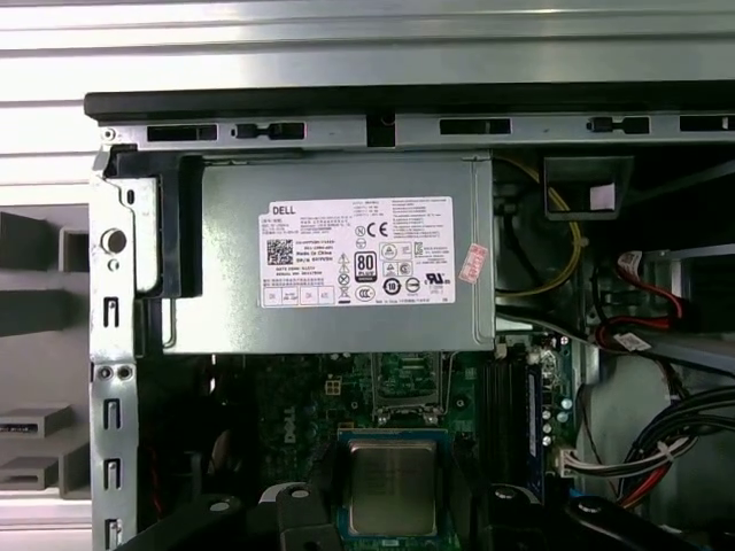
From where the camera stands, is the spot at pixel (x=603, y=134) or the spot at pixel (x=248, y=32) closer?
The spot at pixel (x=603, y=134)

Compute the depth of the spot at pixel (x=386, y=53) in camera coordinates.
Around 13.5 in

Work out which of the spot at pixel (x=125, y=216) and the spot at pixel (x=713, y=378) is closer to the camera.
The spot at pixel (x=125, y=216)

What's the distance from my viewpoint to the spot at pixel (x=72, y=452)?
Around 12.0 in

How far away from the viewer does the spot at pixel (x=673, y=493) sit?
Around 13.2 in

